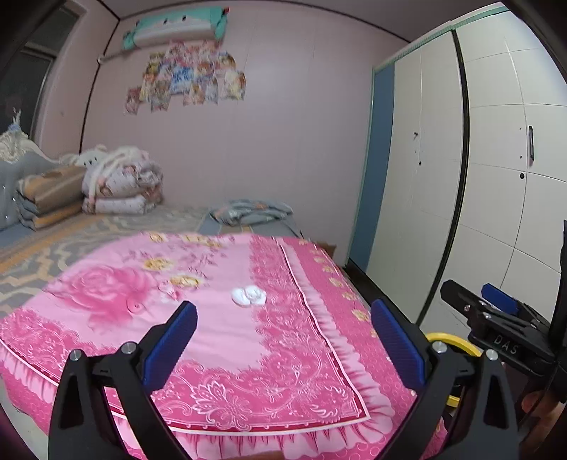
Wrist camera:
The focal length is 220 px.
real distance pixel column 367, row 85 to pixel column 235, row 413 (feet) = 7.9
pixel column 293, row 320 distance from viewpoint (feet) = 1.5
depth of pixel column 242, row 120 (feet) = 5.4
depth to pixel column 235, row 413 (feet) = 0.7
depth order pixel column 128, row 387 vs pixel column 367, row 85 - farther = pixel column 367, row 85
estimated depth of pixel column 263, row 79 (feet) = 5.0
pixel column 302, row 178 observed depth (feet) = 6.1
